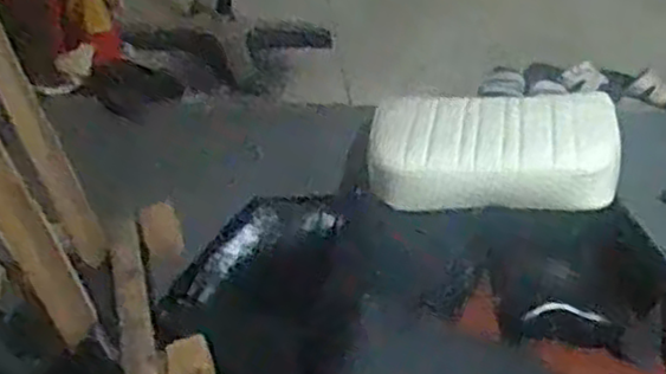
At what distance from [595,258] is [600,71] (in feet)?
3.448

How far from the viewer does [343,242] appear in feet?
4.508

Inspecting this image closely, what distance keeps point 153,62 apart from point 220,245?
62.91 inches

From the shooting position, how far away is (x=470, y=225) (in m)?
1.440

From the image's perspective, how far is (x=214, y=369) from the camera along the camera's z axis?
102.7cm

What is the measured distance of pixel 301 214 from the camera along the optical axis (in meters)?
1.295

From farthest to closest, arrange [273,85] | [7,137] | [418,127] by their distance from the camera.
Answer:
[273,85]
[418,127]
[7,137]

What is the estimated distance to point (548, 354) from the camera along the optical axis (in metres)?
1.292

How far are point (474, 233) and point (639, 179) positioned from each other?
0.509 m

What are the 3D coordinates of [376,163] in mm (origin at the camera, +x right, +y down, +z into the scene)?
(80, -42, 1557)

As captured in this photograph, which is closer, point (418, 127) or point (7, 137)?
point (7, 137)

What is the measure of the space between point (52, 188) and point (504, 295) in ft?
2.435

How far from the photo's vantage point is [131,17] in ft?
8.499

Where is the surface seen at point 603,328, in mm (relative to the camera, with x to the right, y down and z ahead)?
(418, 218, 1311)

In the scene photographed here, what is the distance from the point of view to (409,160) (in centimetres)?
150.9

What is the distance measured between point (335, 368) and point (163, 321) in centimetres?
24.4

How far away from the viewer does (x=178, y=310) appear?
1174 mm

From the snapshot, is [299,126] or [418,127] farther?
[299,126]

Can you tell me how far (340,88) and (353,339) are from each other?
1.226 metres

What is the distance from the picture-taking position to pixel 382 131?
1.584 meters

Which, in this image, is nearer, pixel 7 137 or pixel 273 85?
pixel 7 137

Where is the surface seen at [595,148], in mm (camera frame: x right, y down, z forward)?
(455, -67, 1475)

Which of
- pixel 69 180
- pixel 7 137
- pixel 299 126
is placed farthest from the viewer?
pixel 299 126
